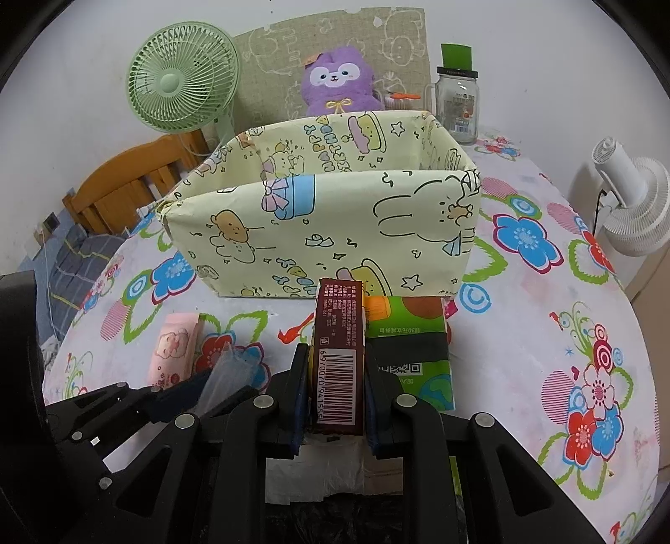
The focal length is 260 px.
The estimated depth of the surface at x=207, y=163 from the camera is 18.0 centimetres.
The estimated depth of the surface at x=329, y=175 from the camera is 11.1 centimetres.
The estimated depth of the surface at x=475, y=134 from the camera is 34.1 centimetres.
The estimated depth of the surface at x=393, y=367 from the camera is 12.4 centimetres.
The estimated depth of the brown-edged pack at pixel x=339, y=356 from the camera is 9.8 centimetres.
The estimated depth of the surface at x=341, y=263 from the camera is 15.2 centimetres.
